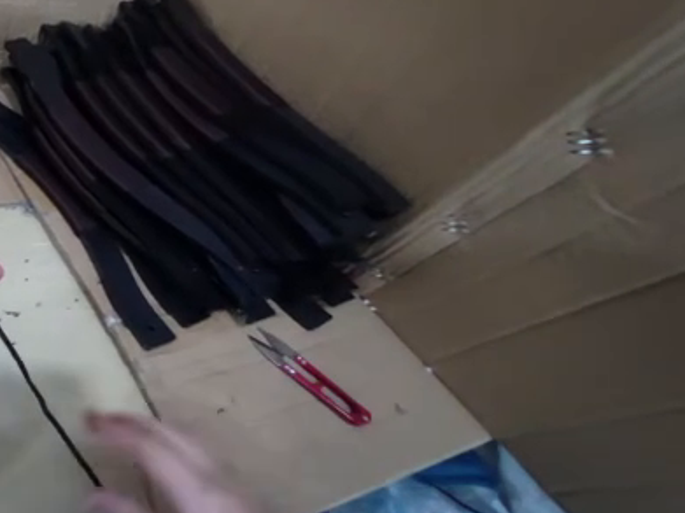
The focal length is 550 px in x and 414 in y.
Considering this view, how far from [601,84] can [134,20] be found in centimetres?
40.4

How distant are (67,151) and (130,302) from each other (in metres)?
0.175

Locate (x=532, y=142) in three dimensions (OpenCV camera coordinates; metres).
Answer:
(0.094, -0.084, 0.373)

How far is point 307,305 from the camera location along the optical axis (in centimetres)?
47.7

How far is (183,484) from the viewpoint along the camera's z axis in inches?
10.10

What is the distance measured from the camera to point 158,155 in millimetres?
415

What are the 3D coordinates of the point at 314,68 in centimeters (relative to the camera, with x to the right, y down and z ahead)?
(-1.7, -20.5, 47.8)

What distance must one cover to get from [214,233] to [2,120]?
0.912 feet

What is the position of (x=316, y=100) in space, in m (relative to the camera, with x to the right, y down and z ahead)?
(-0.017, -0.172, 0.488)

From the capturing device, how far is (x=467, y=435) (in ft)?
1.607

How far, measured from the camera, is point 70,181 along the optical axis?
41.4 cm

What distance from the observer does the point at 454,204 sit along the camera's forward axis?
1.418 feet

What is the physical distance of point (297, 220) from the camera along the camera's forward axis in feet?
1.353

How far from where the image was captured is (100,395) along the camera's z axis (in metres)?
0.354

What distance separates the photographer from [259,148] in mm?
425
